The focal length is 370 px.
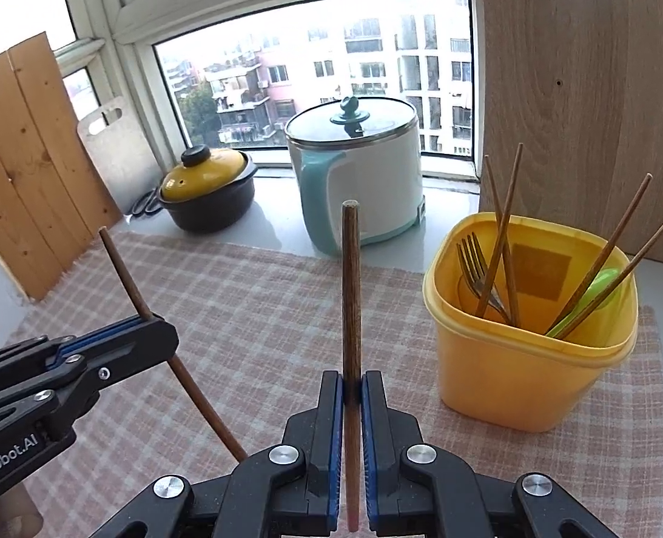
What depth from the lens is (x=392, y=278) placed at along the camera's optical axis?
427mm

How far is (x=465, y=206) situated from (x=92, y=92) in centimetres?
78.3

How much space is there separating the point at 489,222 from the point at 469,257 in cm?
3.1

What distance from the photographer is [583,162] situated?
0.363m

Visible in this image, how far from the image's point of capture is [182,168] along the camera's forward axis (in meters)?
0.552

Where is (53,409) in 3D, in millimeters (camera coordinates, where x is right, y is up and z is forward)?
(-87, -42, 86)

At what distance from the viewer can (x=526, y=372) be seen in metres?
0.198

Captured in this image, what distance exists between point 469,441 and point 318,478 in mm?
253

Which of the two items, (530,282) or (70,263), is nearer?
(530,282)

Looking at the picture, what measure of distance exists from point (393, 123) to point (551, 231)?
229 mm

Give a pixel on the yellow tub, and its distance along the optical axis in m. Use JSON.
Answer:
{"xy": [529, 368], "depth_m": 0.195}

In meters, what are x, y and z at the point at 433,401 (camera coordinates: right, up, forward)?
(0.090, -0.117, 0.307)

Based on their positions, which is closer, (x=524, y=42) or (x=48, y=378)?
(x=48, y=378)

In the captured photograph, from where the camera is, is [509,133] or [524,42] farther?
[509,133]

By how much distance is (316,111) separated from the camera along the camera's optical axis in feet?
1.585

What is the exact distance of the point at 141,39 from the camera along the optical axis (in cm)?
58.6

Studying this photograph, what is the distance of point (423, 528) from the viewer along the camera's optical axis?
63 mm

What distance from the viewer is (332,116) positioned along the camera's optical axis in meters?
0.451
